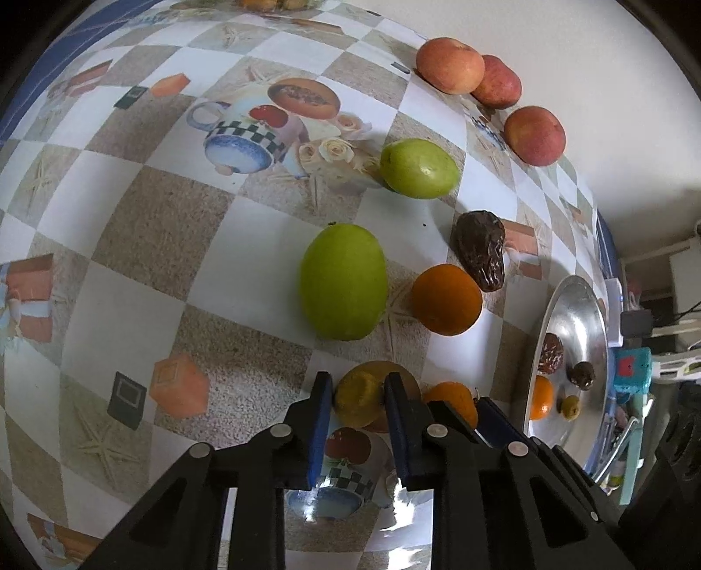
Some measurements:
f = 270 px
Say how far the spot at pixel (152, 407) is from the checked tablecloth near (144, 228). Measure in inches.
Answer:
~3.4 in
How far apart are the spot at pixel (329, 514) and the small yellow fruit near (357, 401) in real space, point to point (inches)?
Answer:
~3.0 in
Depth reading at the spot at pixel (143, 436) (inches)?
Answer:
~3.5 in
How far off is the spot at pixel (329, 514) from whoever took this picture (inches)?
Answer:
~4.7 in
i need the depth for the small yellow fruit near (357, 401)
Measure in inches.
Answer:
~4.5 in
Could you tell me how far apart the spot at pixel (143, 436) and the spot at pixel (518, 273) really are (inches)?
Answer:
~11.0 in
